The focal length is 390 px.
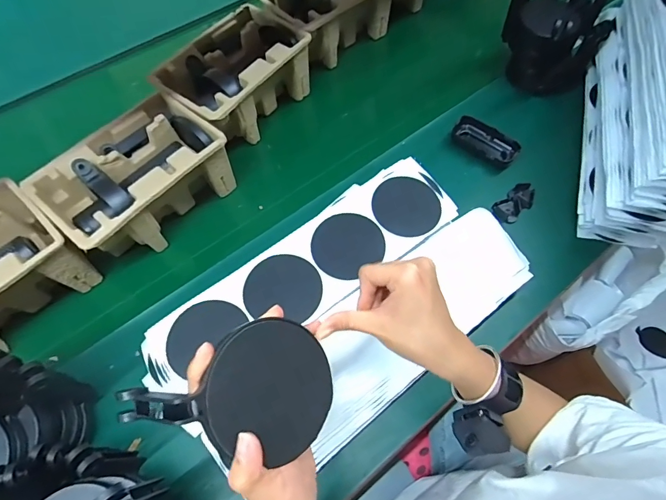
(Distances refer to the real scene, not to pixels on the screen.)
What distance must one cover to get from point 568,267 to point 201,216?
0.58 m

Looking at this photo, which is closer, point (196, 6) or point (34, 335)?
point (34, 335)

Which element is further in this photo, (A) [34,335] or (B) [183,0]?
(B) [183,0]

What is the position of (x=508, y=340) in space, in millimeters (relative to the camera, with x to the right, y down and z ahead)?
(240, 123, 499)

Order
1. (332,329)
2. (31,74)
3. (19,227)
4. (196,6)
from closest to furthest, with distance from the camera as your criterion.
(332,329) < (19,227) < (31,74) < (196,6)

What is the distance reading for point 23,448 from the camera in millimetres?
377

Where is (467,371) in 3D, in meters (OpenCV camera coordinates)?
(0.116, 0.105, 0.317)

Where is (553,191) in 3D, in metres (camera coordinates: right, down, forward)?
(0.346, -0.091, 0.577)

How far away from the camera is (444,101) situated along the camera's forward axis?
2.273 feet

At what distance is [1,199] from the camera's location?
1.750 feet

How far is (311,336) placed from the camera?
0.989ft

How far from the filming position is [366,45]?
0.80 meters

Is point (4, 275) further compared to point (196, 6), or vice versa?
point (196, 6)

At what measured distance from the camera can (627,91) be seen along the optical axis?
521mm

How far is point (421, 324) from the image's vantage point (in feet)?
0.99

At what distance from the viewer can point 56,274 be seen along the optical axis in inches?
20.17

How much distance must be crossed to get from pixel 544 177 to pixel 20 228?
73.8 centimetres

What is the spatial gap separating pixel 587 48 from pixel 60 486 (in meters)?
0.92

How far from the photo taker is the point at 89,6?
0.94 m

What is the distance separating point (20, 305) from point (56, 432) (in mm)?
197

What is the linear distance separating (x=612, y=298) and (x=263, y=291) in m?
0.80

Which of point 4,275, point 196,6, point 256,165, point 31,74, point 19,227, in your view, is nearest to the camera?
point 4,275

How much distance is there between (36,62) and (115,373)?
0.71 metres
